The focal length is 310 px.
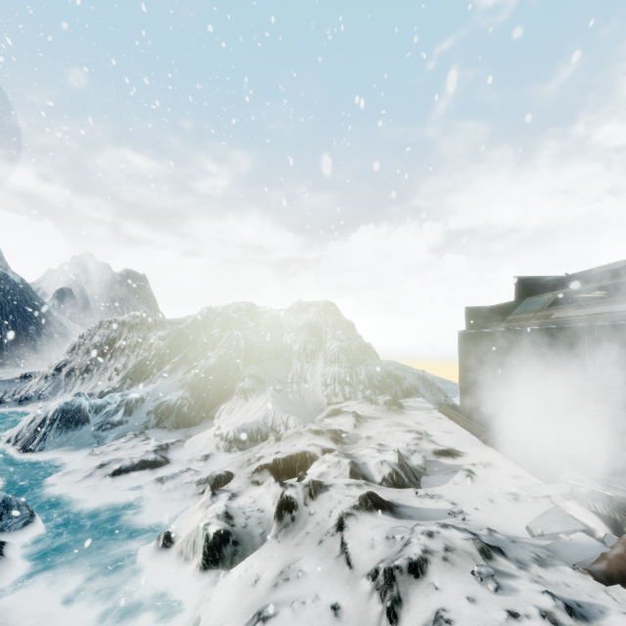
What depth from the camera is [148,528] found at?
6.08m

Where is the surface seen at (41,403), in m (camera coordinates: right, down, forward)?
(-13.58, 4.53, 15.66)

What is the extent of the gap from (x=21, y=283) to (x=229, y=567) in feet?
156

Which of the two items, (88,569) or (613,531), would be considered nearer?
(613,531)

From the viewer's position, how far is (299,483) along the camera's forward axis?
550 centimetres

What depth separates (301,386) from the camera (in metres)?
13.9

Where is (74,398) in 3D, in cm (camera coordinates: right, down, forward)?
(-820, 295, 1077)

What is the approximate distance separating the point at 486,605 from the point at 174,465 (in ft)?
26.6

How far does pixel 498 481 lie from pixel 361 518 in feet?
10.4

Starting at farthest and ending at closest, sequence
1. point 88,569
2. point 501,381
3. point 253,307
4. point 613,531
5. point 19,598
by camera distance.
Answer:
1. point 253,307
2. point 501,381
3. point 88,569
4. point 19,598
5. point 613,531

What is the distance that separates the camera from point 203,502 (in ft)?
20.0

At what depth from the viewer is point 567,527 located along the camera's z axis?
4105 mm

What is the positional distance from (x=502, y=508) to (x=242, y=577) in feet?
13.3

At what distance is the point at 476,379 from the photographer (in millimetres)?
9977

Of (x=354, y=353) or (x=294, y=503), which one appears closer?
(x=294, y=503)

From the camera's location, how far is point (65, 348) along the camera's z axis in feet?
120

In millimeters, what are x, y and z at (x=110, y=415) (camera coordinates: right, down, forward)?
(-7219, 3636, 11133)

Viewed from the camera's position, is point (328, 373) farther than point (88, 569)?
Yes

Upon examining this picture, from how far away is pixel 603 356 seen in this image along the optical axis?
17.3 ft

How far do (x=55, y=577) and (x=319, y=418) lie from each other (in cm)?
807

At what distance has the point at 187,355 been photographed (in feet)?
50.9

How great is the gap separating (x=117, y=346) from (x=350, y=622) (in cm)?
1980

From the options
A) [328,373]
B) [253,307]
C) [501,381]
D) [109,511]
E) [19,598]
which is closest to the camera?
[19,598]
